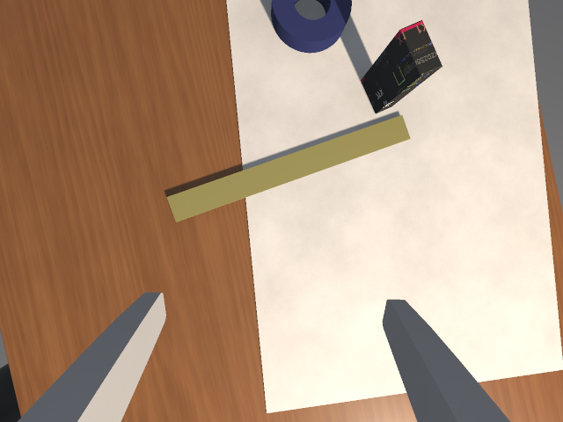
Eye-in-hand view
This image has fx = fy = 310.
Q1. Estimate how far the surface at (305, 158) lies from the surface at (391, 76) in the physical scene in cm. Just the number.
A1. 9.4

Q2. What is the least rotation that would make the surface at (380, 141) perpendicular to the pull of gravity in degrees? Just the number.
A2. 0

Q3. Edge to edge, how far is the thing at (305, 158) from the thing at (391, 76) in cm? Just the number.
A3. 0.9

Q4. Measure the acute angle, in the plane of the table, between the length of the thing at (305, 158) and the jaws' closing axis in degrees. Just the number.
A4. 22

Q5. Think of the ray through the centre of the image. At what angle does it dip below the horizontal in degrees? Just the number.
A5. 86

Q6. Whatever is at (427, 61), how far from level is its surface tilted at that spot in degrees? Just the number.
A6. 0

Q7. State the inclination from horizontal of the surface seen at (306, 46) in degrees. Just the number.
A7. 90

